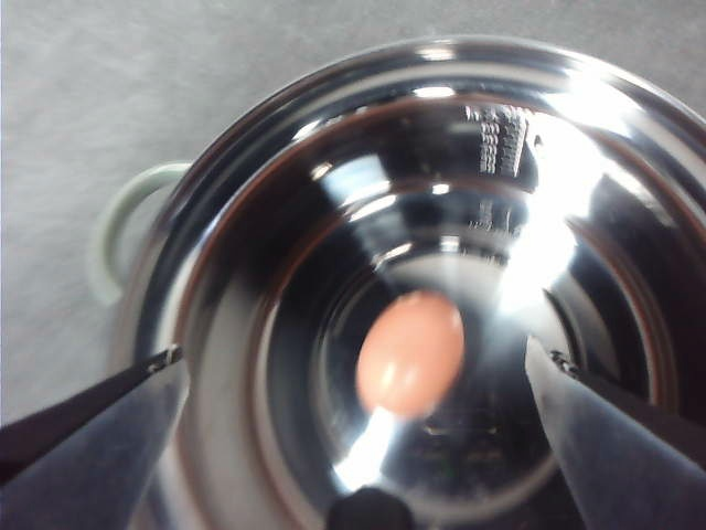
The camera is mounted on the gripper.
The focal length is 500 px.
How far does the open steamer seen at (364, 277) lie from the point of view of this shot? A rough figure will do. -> about 271 millimeters
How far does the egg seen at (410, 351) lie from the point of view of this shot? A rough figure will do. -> about 210 millimeters
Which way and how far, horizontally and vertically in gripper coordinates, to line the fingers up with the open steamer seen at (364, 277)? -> right: 2 millimeters, down: 33 millimeters
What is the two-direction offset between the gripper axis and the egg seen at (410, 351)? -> right: 21 millimeters, down: 38 millimeters
